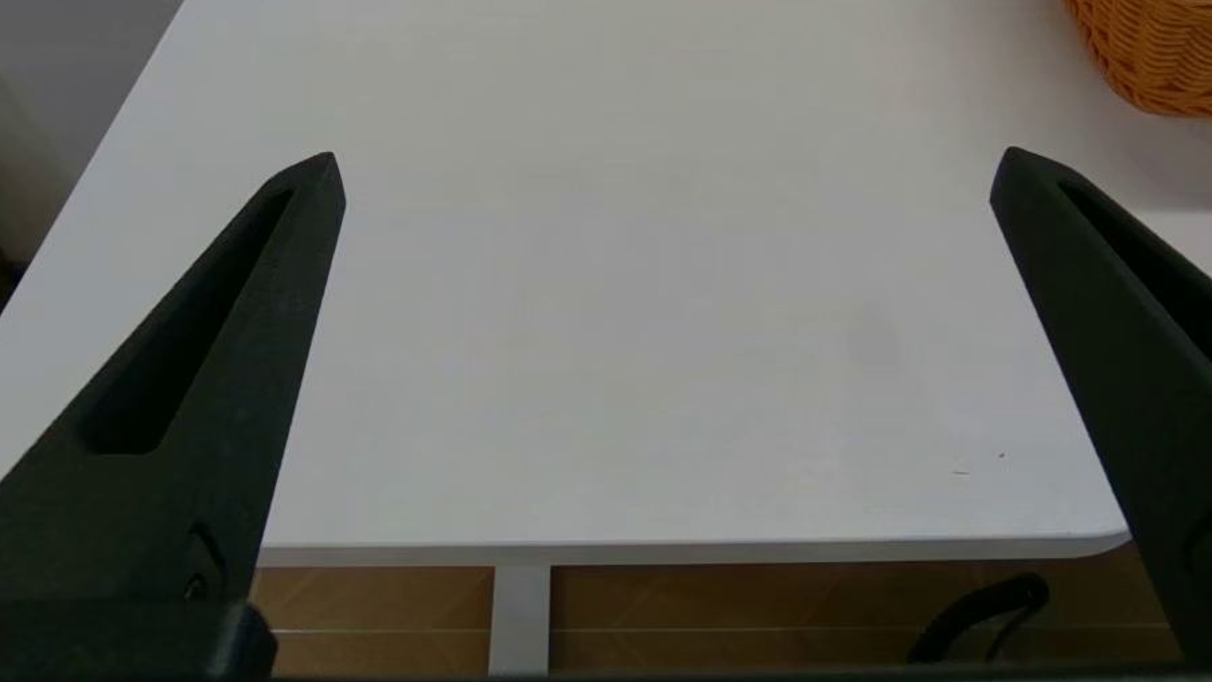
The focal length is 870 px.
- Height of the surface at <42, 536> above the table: 21.2 cm.
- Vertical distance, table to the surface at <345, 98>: 0.0 cm.
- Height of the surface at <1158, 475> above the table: 19.3 cm.
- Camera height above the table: 27.6 cm.
